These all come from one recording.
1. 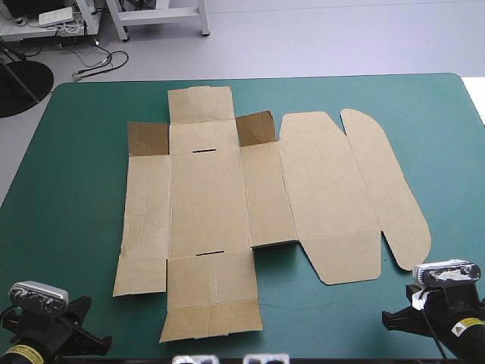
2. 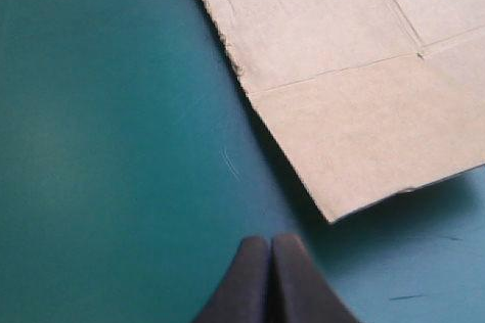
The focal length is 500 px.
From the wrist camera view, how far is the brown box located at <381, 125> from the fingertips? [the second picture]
about 13.4 cm
